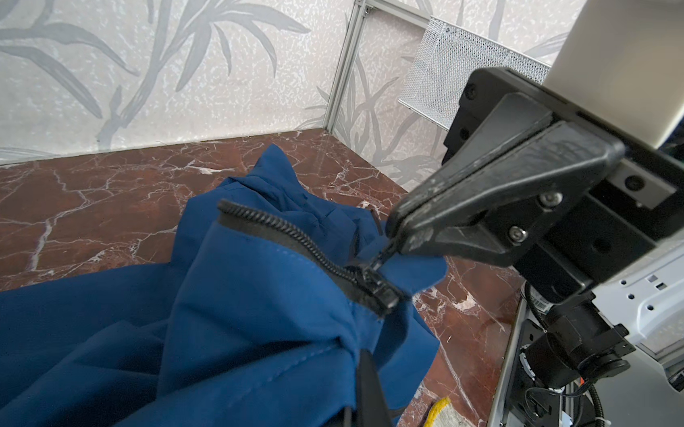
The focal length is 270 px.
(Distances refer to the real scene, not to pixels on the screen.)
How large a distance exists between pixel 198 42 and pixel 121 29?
123mm

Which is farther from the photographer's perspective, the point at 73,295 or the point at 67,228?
the point at 67,228

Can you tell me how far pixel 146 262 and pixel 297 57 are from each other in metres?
0.59

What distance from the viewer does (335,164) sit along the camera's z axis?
743mm

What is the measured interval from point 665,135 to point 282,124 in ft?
2.68

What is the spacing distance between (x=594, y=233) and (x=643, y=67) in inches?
2.39

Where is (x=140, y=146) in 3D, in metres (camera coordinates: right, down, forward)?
(-0.410, -0.128, 0.570)

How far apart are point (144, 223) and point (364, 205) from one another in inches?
16.31

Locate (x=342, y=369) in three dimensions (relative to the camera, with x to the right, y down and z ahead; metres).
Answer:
(0.000, 0.041, 0.076)

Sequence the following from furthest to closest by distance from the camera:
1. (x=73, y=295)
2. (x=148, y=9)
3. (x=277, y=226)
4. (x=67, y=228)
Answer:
1. (x=148, y=9)
2. (x=67, y=228)
3. (x=73, y=295)
4. (x=277, y=226)

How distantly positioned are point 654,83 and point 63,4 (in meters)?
0.64

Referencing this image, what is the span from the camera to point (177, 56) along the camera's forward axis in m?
0.54

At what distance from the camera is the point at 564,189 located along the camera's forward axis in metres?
0.10

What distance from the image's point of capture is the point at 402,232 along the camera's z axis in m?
0.09

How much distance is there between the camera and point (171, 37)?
511mm

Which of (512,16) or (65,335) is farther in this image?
(512,16)

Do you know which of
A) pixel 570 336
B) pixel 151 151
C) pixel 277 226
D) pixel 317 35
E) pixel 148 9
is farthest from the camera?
pixel 317 35

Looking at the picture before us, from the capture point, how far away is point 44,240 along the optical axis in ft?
1.16

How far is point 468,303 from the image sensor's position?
50.5 cm

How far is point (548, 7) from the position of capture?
0.53 metres

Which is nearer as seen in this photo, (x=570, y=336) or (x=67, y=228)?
(x=570, y=336)

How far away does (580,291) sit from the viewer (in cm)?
11.6

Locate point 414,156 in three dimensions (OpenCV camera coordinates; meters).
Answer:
(0.220, -0.159, 0.803)
